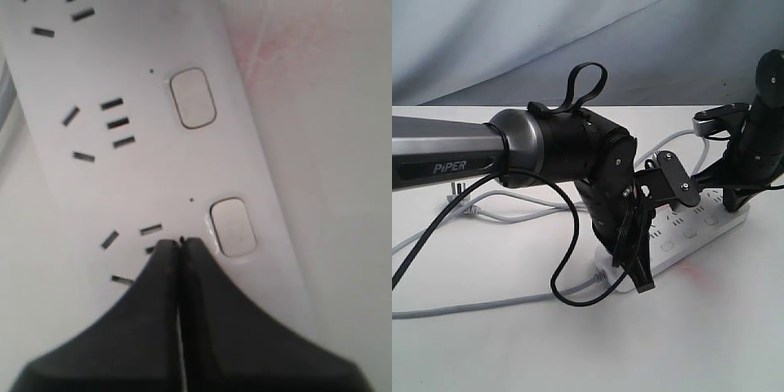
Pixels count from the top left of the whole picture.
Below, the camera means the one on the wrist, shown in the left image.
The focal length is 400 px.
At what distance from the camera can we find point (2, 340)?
16.0cm

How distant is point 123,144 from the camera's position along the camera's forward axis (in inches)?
4.61

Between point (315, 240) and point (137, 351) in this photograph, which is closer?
point (137, 351)

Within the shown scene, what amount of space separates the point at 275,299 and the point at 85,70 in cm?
8.7

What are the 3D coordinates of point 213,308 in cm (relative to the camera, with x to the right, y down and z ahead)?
(0.3, 2.2, 8.0)

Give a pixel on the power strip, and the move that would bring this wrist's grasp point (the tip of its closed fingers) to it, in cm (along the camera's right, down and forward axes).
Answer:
(138, 170), offset (-1.3, -3.4, -0.3)

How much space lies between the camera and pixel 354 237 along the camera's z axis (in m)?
0.141

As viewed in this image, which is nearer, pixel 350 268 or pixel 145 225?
pixel 145 225

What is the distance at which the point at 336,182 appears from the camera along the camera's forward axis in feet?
0.453

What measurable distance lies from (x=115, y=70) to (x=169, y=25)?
20mm

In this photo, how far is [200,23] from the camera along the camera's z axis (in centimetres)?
11.0

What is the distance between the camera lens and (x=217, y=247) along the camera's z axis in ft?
0.393

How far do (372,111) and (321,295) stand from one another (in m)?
0.065

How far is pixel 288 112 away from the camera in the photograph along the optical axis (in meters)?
0.135

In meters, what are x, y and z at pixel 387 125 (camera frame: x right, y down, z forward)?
(0.062, -0.023, 0.134)

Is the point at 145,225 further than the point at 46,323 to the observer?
No

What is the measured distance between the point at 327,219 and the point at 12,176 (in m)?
0.115

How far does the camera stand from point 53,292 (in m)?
0.154
